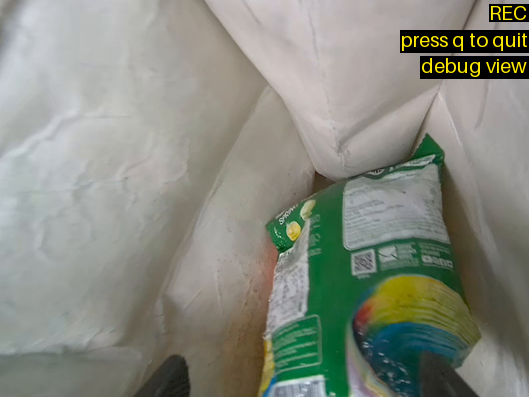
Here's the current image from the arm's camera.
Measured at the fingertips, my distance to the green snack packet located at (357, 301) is 3.1 inches.
